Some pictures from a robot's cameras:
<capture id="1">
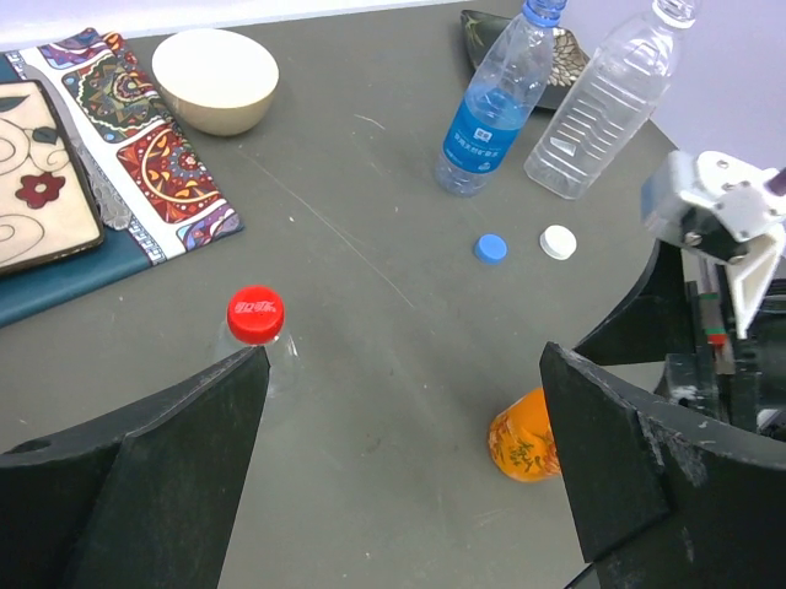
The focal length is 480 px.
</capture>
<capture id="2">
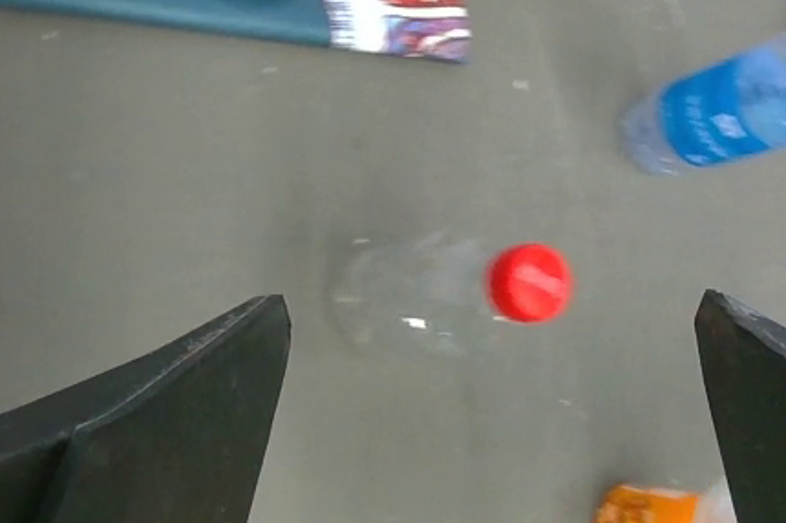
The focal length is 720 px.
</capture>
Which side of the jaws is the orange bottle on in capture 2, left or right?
right
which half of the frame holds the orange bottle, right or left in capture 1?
right
